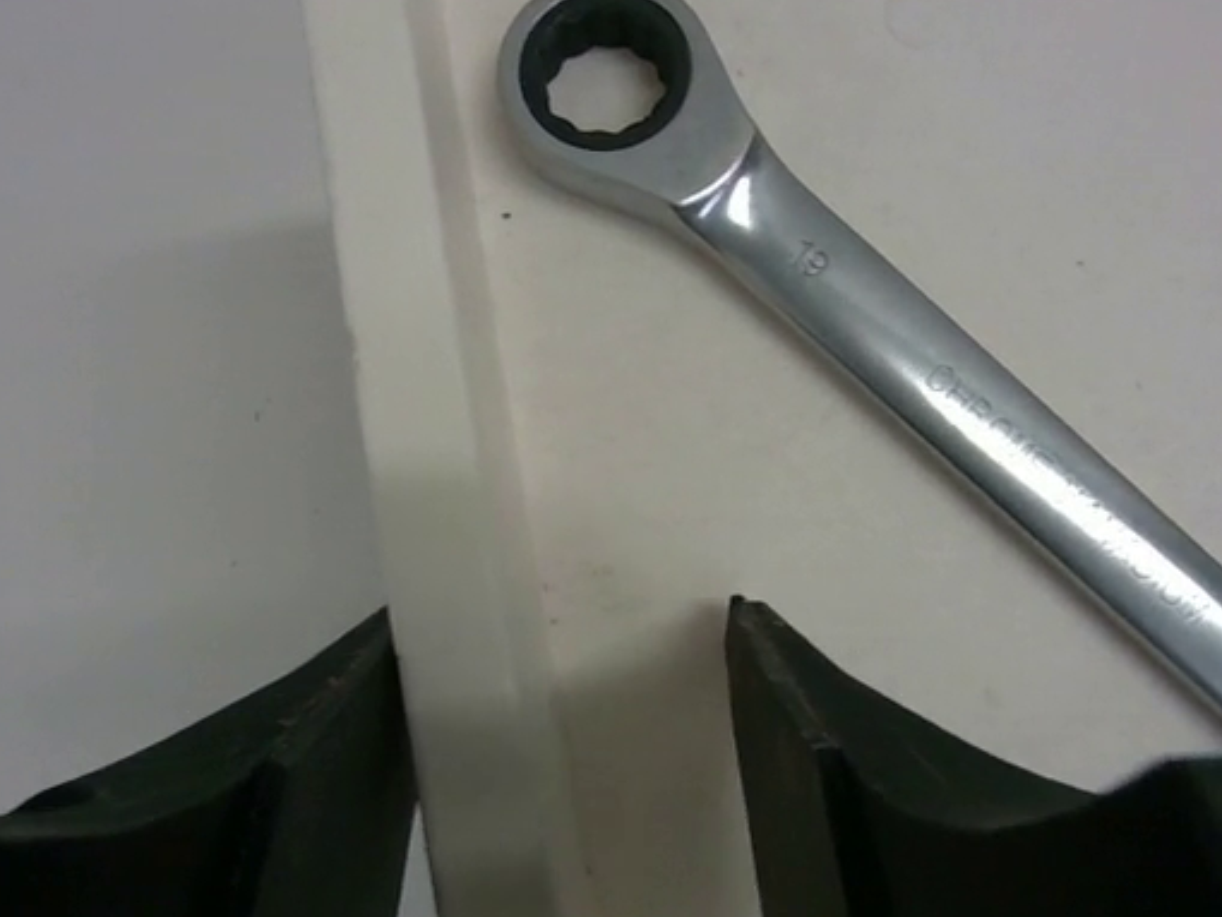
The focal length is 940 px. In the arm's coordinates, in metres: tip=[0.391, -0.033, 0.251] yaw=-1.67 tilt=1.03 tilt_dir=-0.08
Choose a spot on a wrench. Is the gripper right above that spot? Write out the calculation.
Wrench: at (692, 166)
Where the gripper would land: (584, 621)
Gap right in the image ≈ 0.019 m
Gap up in the image ≈ 0.077 m
Image right, in the arm's axes = (cos(yaw), sin(yaw)) = (cos(-1.67), sin(-1.67)) = (-0.099, -0.995)
Image up, in the arm's axes = (-sin(yaw), cos(yaw)) = (0.995, -0.099)
Move = gap right × image right + gap up × image up = 0.019 × (-0.099, -0.995) + 0.077 × (0.995, -0.099) = (0.075, -0.027) m
New position = tip + move = (0.391, -0.033) + (0.075, -0.027) = (0.466, -0.060) m
Length of the move = √(0.075² + (-0.027)²) = 0.080 m
Lined up (within 0.02 m)? 0.080 ≥ 0.02, so no
